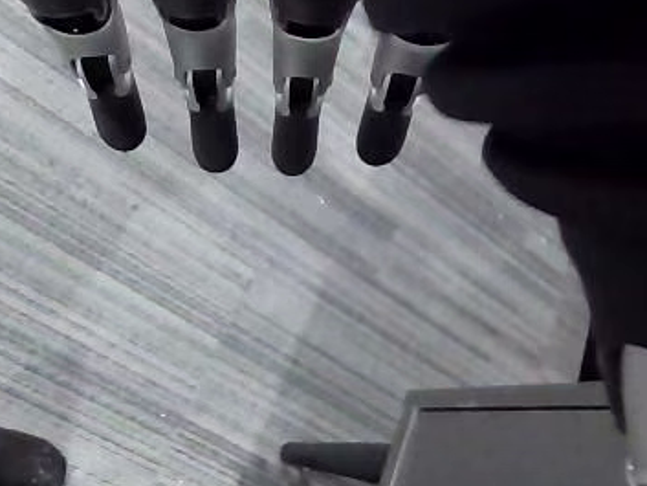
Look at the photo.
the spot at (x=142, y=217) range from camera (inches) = 23.7
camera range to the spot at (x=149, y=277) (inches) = 23.3
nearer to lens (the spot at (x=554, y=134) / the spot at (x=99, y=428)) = spot at (x=554, y=134)
